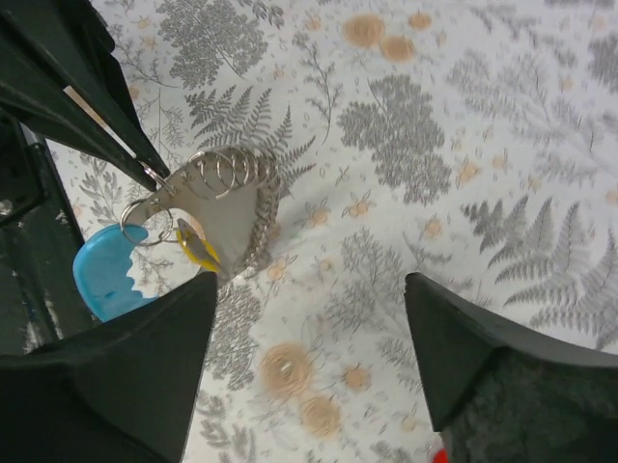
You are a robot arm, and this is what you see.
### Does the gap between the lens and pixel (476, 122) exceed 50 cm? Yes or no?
no

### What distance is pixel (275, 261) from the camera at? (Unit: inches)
Roughly 12.4 in from the viewpoint.

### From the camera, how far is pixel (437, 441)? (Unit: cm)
Its depth is about 10.9 cm.

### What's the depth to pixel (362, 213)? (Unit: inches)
Depth: 12.4 in.

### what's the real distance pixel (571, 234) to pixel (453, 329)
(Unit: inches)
It's about 9.9 in.

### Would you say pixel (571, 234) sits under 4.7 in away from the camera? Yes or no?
no

